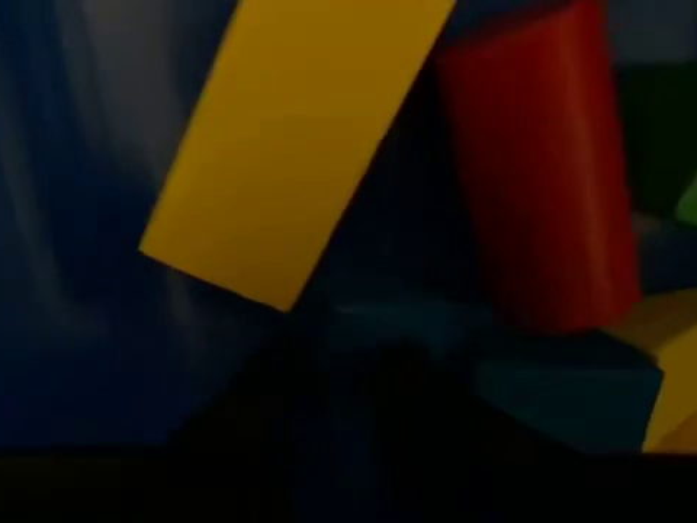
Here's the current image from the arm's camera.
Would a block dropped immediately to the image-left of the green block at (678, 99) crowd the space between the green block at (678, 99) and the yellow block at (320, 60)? Yes
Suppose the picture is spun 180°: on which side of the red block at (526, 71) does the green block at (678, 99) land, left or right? Left
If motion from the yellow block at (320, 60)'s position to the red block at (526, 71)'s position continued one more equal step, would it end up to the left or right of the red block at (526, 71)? Right
